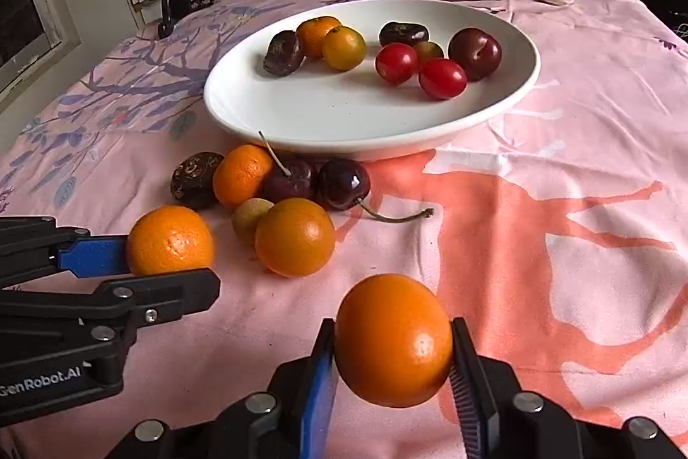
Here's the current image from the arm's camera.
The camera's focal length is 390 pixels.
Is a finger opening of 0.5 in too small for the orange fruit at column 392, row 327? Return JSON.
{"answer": true}
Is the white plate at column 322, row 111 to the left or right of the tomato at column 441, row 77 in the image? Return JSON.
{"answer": "left"}
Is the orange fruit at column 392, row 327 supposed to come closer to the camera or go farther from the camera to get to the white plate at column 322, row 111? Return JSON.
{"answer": "farther"}
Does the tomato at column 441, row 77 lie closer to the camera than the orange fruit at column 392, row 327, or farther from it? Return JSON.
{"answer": "farther"}
